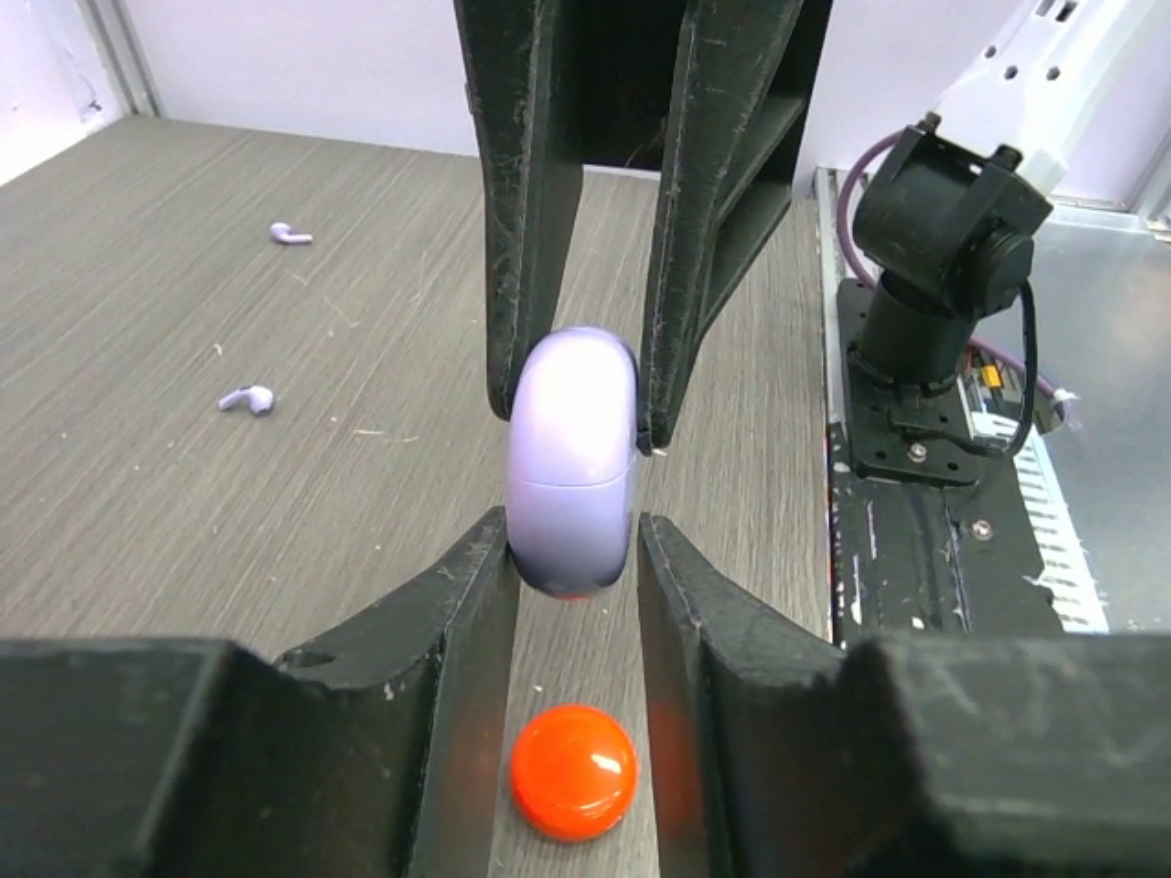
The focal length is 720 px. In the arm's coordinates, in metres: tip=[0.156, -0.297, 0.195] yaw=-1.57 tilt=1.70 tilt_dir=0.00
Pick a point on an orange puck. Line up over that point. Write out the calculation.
Orange puck: pixel (575, 763)
Where the gripper would land: (575, 523)
Gap right in the picture: about -0.002 m
Gap up in the picture: about 0.016 m, after correcting for the viewing angle (in raw pixels, the point is below the landing spot)
Picture right, in the arm's axes = (cos(yaw), sin(yaw)) = (cos(-1.57), sin(-1.57)) = (0.001, -1.000)
Picture up, in the arm's axes = (-sin(yaw), cos(yaw)) = (1.000, 0.001)
Move = gap right * picture right + gap up * picture up = -0.002 * (0.001, -1.000) + 0.016 * (1.000, 0.001) = (0.016, 0.002) m
Goal = tip + move = (0.156, -0.297) + (0.016, 0.002) = (0.172, -0.295) m
Distance to move = sqrt(0.016^2 + 0.002^2) = 0.016 m
Lined up before the move (within 0.02 m)? 0.016 < 0.02, so yes
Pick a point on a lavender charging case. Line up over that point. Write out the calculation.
Lavender charging case: pixel (575, 410)
Where the gripper would land: (575, 523)
Gap right in the picture: about 0.000 m
Gap up in the picture: about -0.010 m, after correcting for the viewing angle (in raw pixels, the point is above the landing spot)
Picture right, in the arm's axes = (cos(yaw), sin(yaw)) = (cos(-1.57), sin(-1.57)) = (0.001, -1.000)
Picture up, in the arm's axes = (-sin(yaw), cos(yaw)) = (1.000, 0.001)
Move = gap right * picture right + gap up * picture up = 0.000 * (0.001, -1.000) + (-0.010) * (1.000, 0.001) = (-0.010, 0.000) m
Goal = tip + move = (0.156, -0.297) + (-0.010, 0.000) = (0.146, -0.297) m
Distance to move = sqrt((-0.010)^2 + 0.000^2) = 0.010 m
Lined up before the move (within 0.02 m)? 0.010 < 0.02, so yes
